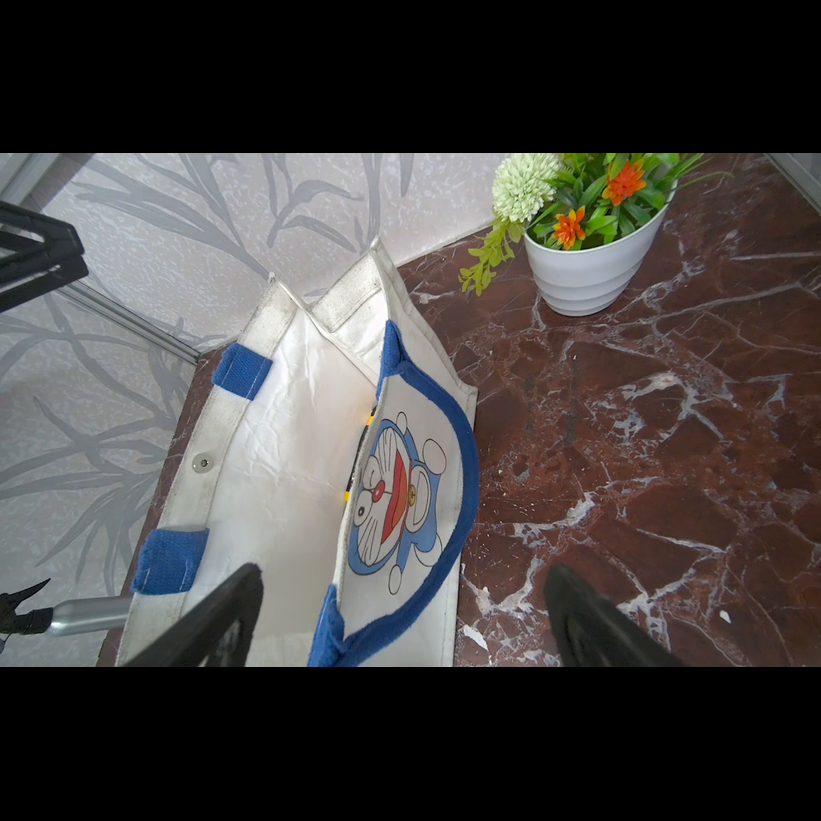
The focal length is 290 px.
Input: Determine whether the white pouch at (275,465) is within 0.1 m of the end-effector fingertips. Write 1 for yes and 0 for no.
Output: 0
